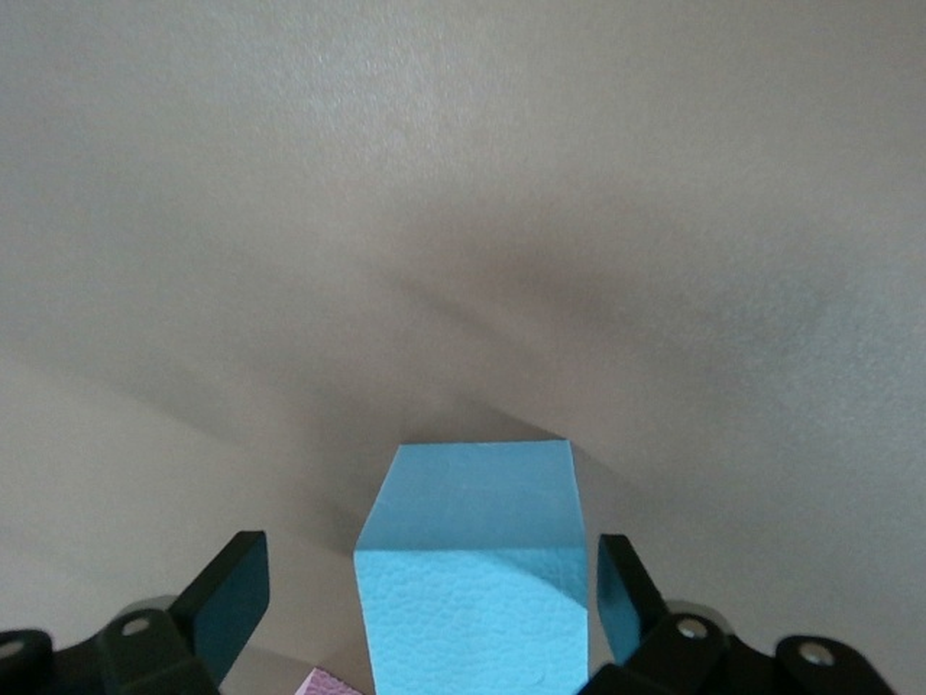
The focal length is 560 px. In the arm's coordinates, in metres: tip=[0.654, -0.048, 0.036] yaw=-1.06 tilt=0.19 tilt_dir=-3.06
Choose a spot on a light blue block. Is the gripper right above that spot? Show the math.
Light blue block: pixel (470, 563)
Going straight down, the gripper lands at: (432, 565)
Offset right in the image ~ 0.013 m
Offset up in the image ~ 0.015 m
Image right, in the arm's axes = (cos(yaw), sin(yaw)) = (cos(-1.06), sin(-1.06)) = (0.489, -0.872)
Image up, in the arm's axes = (-sin(yaw), cos(yaw)) = (0.872, 0.489)
Move = offset right * image right + offset up * image up = 0.013 * (0.489, -0.872) + 0.015 * (0.872, 0.489) = (0.019, -0.004) m
New position = tip + move = (0.654, -0.048) + (0.019, -0.004) = (0.673, -0.052) m
Length of the move = sqrt(0.019**2 + (-0.004)**2) = 0.019 m
Lined up (within 0.02 m)? 0.019 < 0.02, so yes
